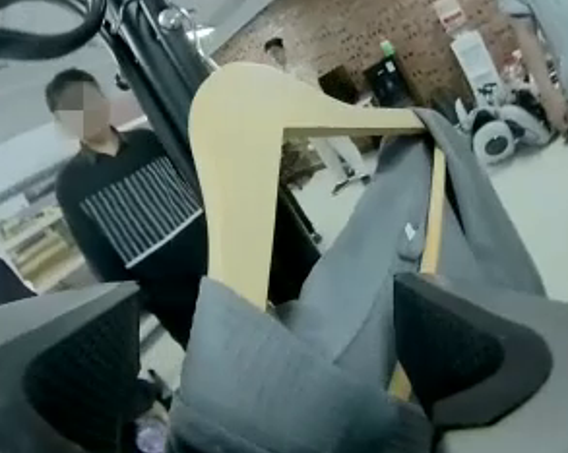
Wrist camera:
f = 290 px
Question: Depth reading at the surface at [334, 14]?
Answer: Looks like 2.65 m.

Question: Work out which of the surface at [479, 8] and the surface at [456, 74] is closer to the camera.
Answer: The surface at [479, 8] is closer to the camera.

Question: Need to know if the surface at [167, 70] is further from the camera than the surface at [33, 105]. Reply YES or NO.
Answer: NO

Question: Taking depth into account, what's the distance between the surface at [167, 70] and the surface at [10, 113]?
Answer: Roughly 3.42 m in a straight line.

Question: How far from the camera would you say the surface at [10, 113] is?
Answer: 2.07 m or so.

